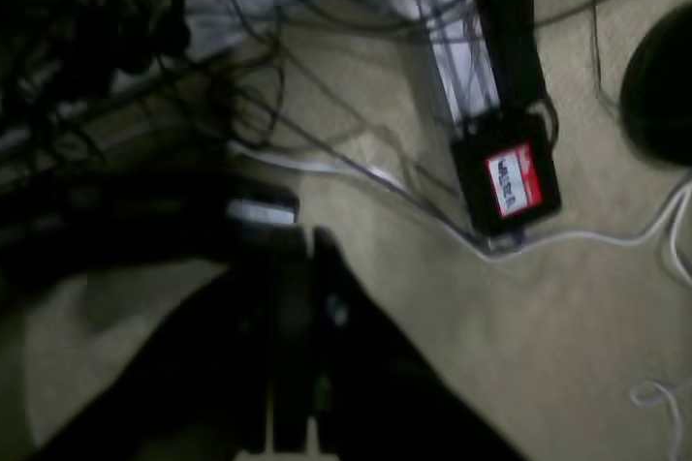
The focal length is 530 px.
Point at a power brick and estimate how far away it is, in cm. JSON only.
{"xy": [506, 184], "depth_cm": 57.8}
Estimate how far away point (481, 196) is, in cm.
58.8
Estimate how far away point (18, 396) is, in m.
0.699
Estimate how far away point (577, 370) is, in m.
0.768
